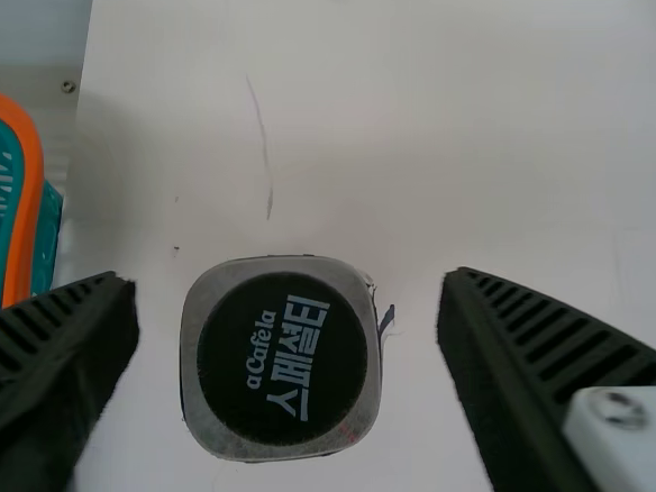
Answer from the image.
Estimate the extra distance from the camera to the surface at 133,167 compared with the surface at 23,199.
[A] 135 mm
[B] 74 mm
B

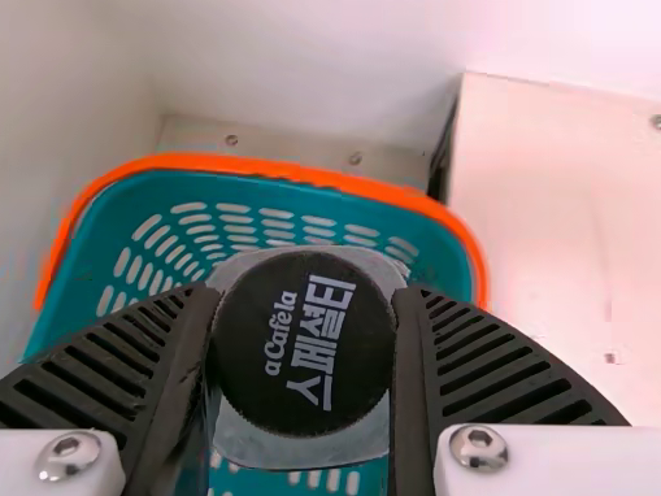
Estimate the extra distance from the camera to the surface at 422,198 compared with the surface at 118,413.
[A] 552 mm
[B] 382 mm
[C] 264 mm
C

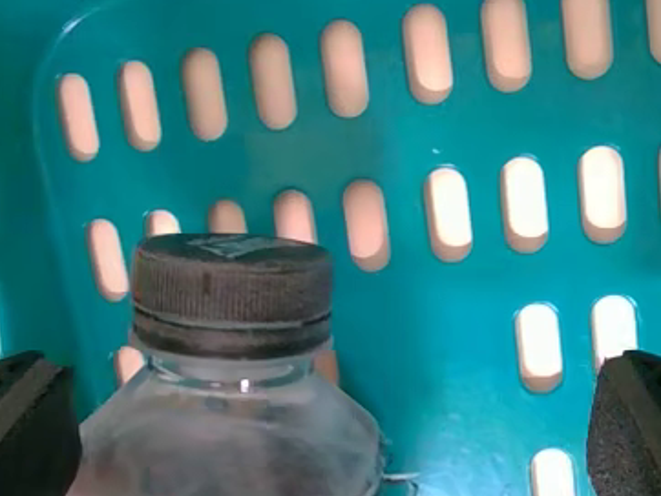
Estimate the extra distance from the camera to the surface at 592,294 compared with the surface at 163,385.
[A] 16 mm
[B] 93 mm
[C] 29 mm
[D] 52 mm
C

